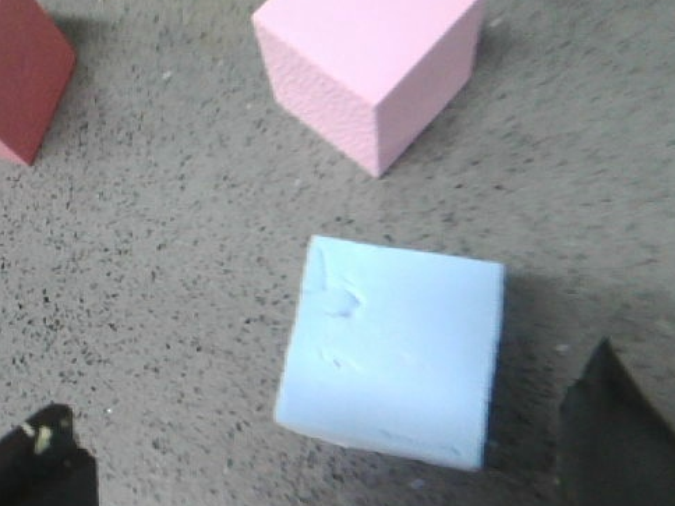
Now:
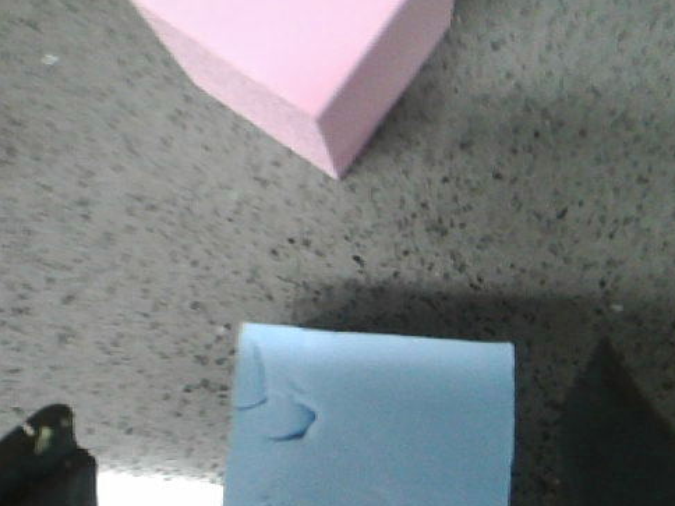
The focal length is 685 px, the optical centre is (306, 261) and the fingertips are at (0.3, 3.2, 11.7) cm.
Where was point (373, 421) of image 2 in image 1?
[401, 307]
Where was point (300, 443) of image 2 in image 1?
[348, 319]
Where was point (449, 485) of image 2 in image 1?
[451, 351]
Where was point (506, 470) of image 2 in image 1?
[490, 344]
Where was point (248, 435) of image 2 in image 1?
[311, 311]
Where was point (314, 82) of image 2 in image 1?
[377, 81]
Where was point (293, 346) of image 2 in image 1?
[348, 254]
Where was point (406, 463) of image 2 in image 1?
[422, 336]
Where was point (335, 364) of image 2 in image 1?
[376, 268]
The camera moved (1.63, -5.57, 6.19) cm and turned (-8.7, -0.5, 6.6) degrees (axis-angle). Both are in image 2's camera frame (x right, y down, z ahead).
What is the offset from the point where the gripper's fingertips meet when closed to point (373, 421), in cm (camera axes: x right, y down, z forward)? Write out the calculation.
In image 1: (401, 307)
Lens distortion: small
Without the rotation = (401, 307) rotated by (8.7, 0.5, -6.6) degrees = (406, 191)
Disparity in y = 191 - 421 = -230 px
Pixels from centre = 191 - 261 = -70 px
Depth = (focal length × move down - pixels from centre × move ahead) / disparity = (685 × (-5.57) - (-70) × 6.19) / (-230) = (-3815.45 - (-433.3)) / (-230) = -3382.15 / (-230) = 14.7 cm
Right of the camera = (x - centre x) × depth / focal length = (373 - 306) × 14.7 / 685 = 1.4 cm
Down from the camera = (y - centre y) × depth / focal length = (421 - 261) × 14.7 / 685 = 3.4 cm
Offset = (right, down, depth) - fingertips = (1.4, 3.4, 14.7) - (0.3, 3.2, 11.7) = (1.1, 0.2, 3.0) cm
Between the fingers? no
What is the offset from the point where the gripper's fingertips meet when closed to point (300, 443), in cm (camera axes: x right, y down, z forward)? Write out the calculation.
In image 1: (348, 319)
Lens distortion: small
Without the rotation = (348, 319) rotated by (8.7, 0.5, -6.6) degrees = (354, 209)
Disparity in y = 209 - 443 = -234 px
Pixels from centre = 209 - 261 = -52 px
Depth = (focal length × move down - pixels from centre × move ahead) / disparity = (685 × (-5.57) - (-52) × 6.19) / (-234) = (-3815.45 - (-321.88)) / (-234) = -3493.57 / (-234) = 14.9 cm
Right of the camera = (x - centre x) × depth / focal length = (300 - 306) × 14.9 / 685 = -0.1 cm
Down from the camera = (y - centre y) × depth / focal length = (443 - 261) × 14.9 / 685 = 4.0 cm
Offset = (right, down, depth) - fingertips = (-0.1, 4.0, 14.9) - (0.3, 3.2, 11.7) = (-0.4, 0.8, 3.2) cm
Between the fingers? no
